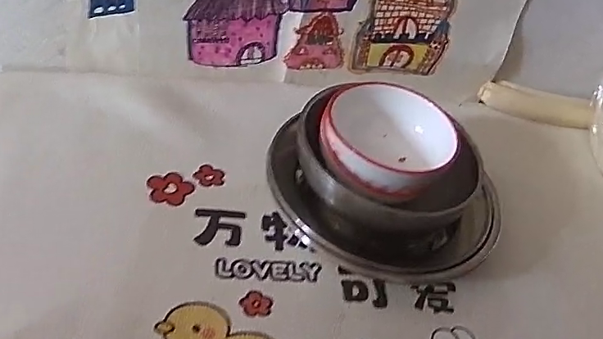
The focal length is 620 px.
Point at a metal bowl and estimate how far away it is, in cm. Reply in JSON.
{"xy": [441, 205], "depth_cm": 37.7}
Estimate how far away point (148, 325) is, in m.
0.348
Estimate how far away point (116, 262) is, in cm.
37.2
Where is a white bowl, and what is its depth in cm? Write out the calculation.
Location: (386, 138)
Edge pixels: (324, 109), (445, 170)
Apparent span = sqrt((445 - 324)^2 + (170 - 109)^2) = 136 px
Physical span: about 8.6 cm
Depth = focal length * physical span / apparent span = 620 * 8.6 / 136 = 39.2 cm
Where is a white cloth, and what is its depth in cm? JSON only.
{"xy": [58, 267], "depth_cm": 36.1}
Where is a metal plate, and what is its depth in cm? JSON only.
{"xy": [450, 252], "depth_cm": 38.5}
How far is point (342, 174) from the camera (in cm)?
37.5
